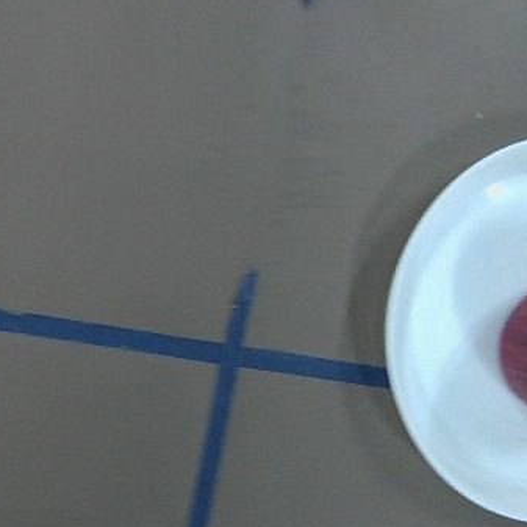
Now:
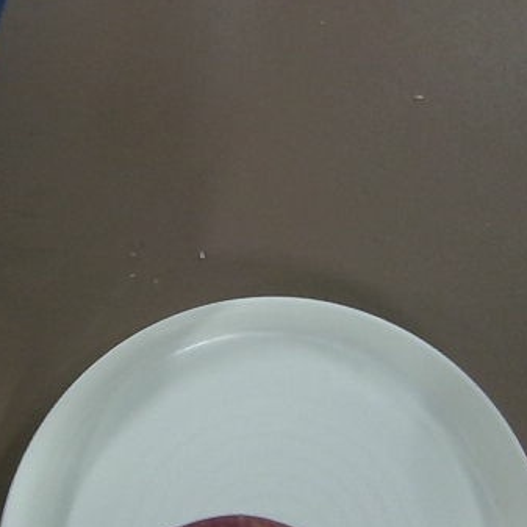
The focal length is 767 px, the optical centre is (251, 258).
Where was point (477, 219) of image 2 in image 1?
out of view
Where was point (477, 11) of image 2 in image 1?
out of view
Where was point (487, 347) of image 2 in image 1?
out of view
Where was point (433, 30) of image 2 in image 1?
out of view
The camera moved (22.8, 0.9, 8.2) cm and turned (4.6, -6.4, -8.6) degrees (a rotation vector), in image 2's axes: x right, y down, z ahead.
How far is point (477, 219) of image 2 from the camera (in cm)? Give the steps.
In image 1: out of view, so can't triangulate
Estimated depth ≈ 30.2 cm
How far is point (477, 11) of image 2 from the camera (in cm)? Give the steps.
In image 1: out of view, so can't triangulate
Estimated depth ≈ 31.0 cm
